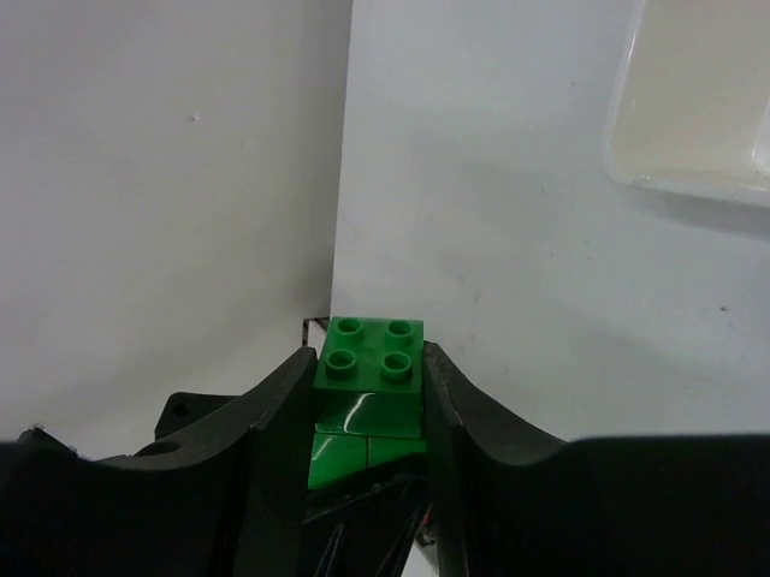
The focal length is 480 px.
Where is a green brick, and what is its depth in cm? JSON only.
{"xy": [367, 385], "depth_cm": 12.9}
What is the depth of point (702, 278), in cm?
24.2
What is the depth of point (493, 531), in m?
0.058
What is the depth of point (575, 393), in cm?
31.5
